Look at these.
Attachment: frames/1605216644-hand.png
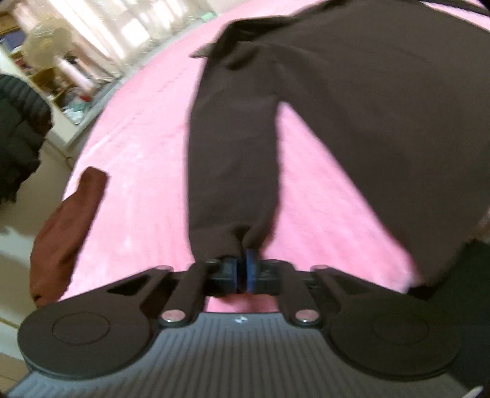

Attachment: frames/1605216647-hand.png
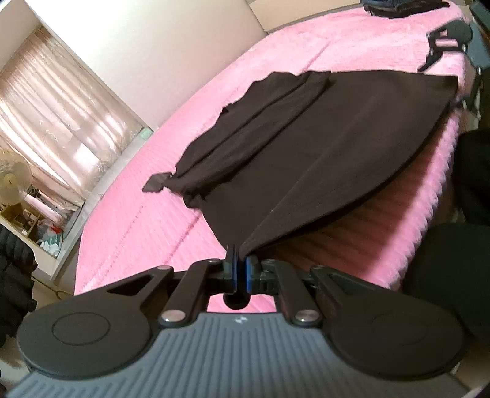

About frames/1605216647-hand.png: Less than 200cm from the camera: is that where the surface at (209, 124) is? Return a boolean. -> true
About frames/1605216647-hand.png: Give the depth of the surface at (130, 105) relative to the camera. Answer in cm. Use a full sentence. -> Seen from the camera, the surface at (130, 105) lies at a depth of 122.4cm.
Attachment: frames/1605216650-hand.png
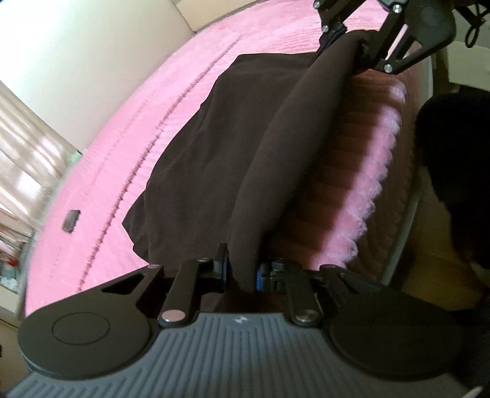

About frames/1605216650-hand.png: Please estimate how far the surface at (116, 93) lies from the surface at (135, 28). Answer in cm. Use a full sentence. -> Measured point to point, the surface at (116, 93) and the surface at (135, 28) are 46.4cm apart.
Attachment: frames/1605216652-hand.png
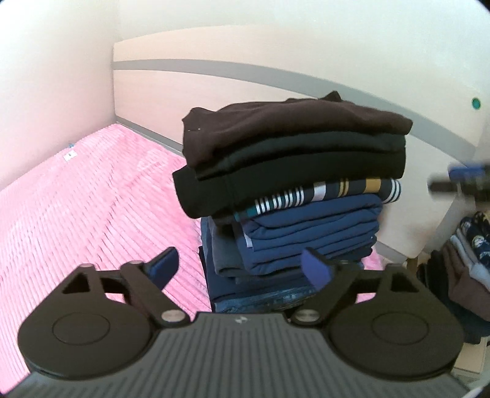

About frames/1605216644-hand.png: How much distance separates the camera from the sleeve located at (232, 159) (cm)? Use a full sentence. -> Measured from the camera, the sleeve located at (232, 159) is 20.6cm away.
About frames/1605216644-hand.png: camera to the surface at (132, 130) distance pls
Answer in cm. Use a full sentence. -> Looking through the camera, the surface at (132, 130) is about 44.4cm away.
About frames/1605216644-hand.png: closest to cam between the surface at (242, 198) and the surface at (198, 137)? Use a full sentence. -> Looking at the surface at (242, 198) and the surface at (198, 137), the camera sits closer to the surface at (242, 198).
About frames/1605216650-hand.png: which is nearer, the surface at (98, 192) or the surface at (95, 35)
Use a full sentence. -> Between the surface at (98, 192) and the surface at (95, 35), the one more in the foreground is the surface at (98, 192).
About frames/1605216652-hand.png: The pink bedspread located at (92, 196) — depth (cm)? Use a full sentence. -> Looking through the camera, the pink bedspread located at (92, 196) is about 63.0cm away.
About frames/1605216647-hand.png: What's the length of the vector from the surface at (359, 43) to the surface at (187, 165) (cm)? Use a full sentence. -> Between the surface at (359, 43) and the surface at (187, 165), the distance is 64.5cm.
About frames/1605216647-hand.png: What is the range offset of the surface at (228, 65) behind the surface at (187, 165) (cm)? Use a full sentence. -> With the surface at (187, 165) set to zero depth, the surface at (228, 65) sits at 72.8cm.
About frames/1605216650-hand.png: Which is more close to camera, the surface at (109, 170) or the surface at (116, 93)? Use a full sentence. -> Between the surface at (116, 93) and the surface at (109, 170), the nearer to the camera turns out to be the surface at (109, 170).
